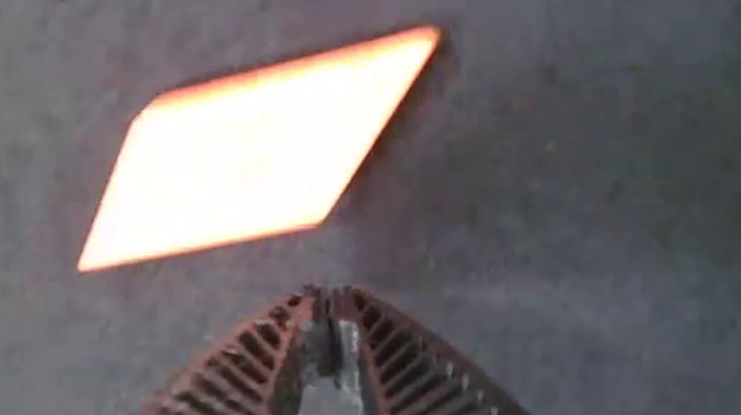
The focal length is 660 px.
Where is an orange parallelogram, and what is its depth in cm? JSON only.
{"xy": [257, 150], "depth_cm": 11.6}
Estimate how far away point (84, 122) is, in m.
0.115
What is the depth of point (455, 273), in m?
0.123
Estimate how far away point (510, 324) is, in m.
0.129
